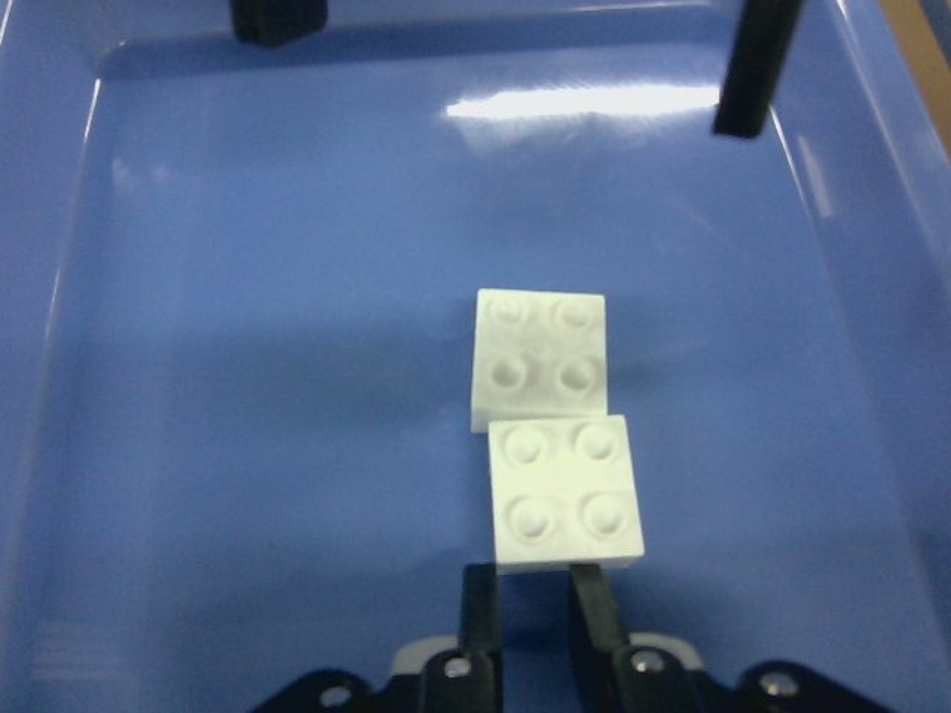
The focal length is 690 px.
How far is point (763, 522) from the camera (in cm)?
16.7
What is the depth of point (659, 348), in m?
0.186
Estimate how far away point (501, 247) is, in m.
0.199
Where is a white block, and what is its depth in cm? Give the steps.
Position in the image: (540, 360)
Edges: (474, 360), (605, 360)
Size in the image = 605 − 474 = 131 px
True size ≈ 3.1 cm
Depth = focal length × true size ÷ size in the image = 690 × 3.1 ÷ 131 = 16.3 cm
